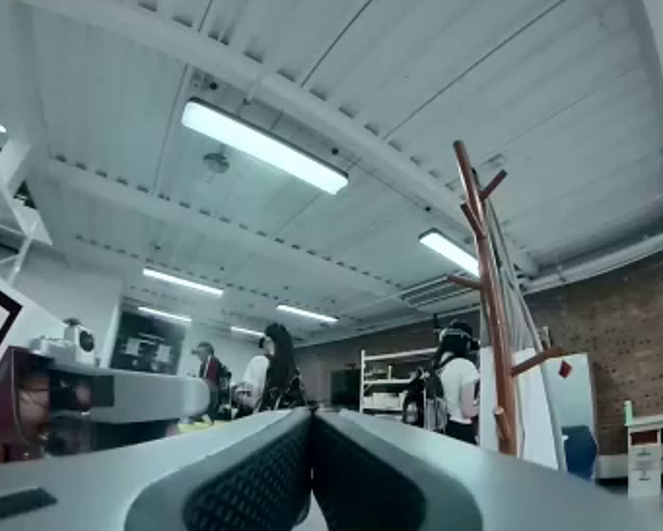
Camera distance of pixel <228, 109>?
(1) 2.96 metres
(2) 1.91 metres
(2) 1.91 metres

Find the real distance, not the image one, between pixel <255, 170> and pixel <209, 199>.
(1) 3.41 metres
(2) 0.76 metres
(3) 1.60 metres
(2) 0.76 metres

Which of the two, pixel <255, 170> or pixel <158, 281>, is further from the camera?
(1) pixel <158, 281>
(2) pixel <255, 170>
(1) pixel <158, 281>

